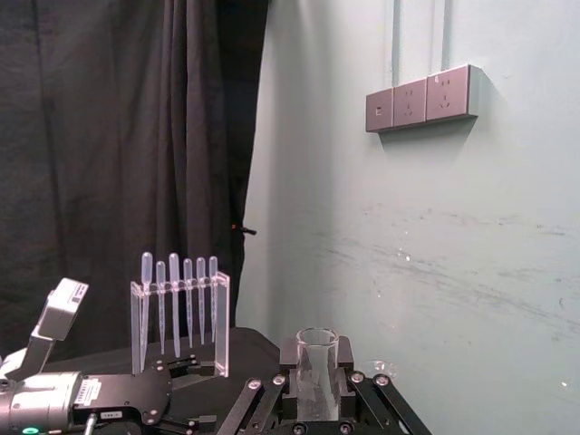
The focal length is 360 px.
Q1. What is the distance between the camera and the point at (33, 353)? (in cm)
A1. Depth: 33.0 centimetres.

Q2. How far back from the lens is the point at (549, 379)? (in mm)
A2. Around 553 millimetres.

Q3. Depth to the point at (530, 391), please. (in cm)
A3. Depth: 57.8 centimetres.

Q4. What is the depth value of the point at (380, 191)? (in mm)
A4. Approximately 865 millimetres.

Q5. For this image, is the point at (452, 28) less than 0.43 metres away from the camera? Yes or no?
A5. No

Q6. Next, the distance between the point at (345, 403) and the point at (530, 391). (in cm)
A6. I get 60.3 centimetres.

